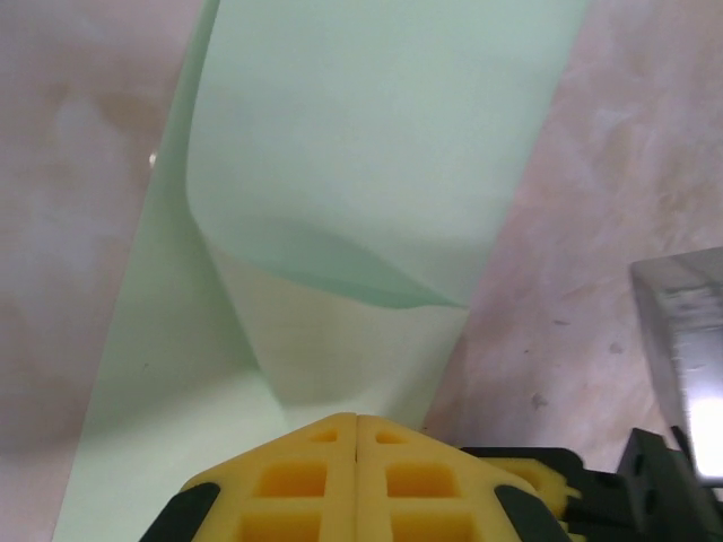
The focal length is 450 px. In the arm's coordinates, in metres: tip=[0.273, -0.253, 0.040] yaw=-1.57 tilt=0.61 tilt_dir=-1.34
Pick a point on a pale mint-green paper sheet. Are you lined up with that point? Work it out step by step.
Pale mint-green paper sheet: pixel (350, 197)
Where the gripper would land if it went straight down: (299, 380)
Gap right in the image ≈ 0.015 m
Gap up in the image ≈ 0.046 m
Image right, in the arm's axes = (cos(yaw), sin(yaw)) = (cos(-1.57), sin(-1.57)) = (0.001, -1.000)
Image up, in the arm's axes = (-sin(yaw), cos(yaw)) = (1.000, 0.001)
Move = gap right * image right + gap up * image up = 0.015 * (0.001, -1.000) + 0.046 * (1.000, 0.001) = (0.046, -0.015) m
Goal = tip + move = (0.273, -0.253) + (0.046, -0.015) = (0.319, -0.268) m
Distance to move = sqrt(0.046^2 + (-0.015)^2) = 0.048 m
Lined up (within 0.02 m)? 0.048 >= 0.02, so no
